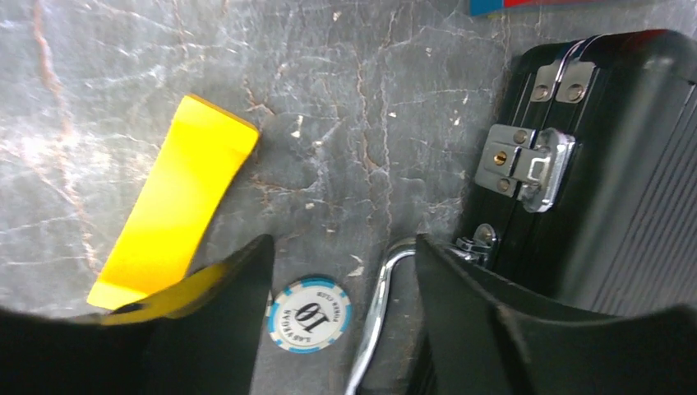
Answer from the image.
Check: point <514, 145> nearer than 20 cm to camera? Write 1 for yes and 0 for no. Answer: 1
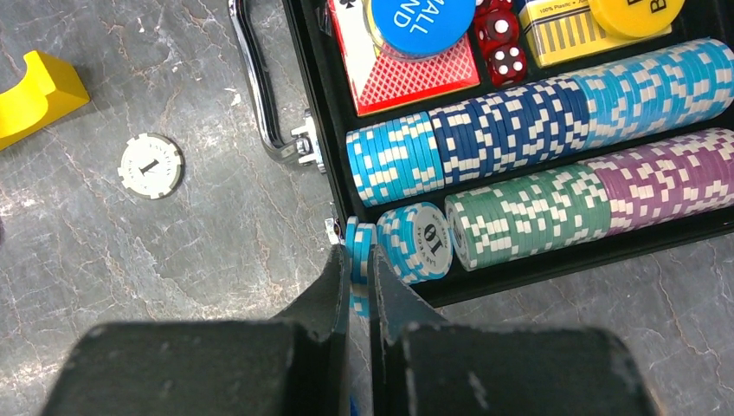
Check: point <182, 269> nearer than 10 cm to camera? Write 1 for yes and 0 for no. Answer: 0
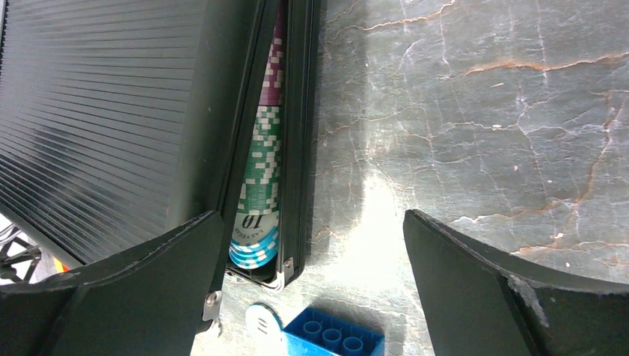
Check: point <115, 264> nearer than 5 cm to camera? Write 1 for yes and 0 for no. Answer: 0
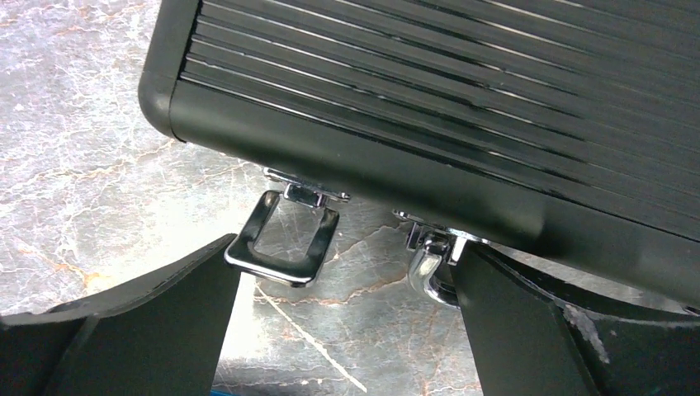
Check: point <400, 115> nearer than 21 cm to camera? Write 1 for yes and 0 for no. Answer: 1
